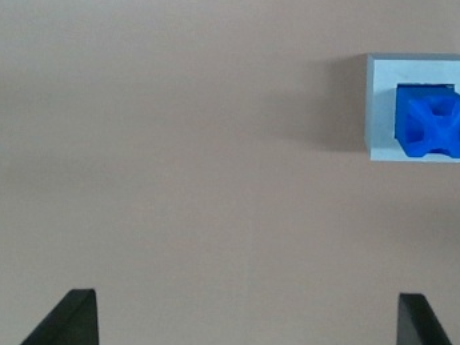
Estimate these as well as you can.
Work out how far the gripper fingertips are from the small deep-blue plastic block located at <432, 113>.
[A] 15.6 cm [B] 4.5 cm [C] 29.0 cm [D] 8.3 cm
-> C
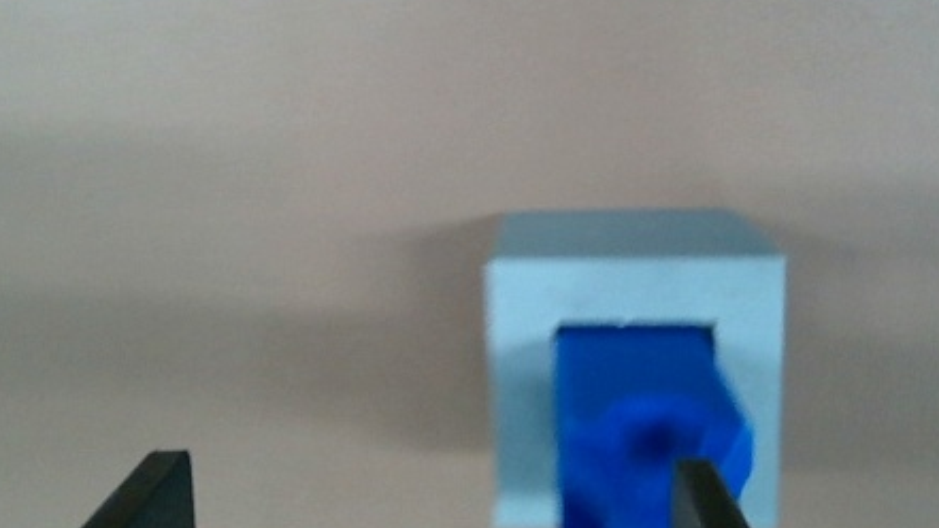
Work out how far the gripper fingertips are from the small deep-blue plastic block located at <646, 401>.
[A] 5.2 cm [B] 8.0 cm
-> B
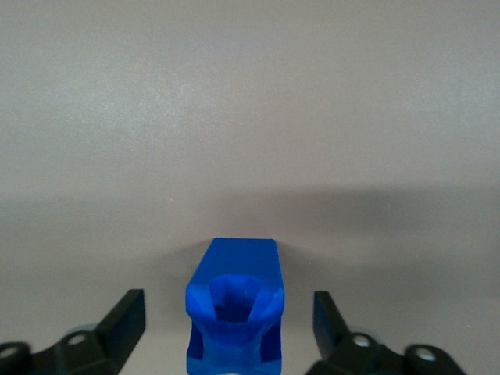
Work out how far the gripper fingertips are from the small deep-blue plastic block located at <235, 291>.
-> 1.1 cm
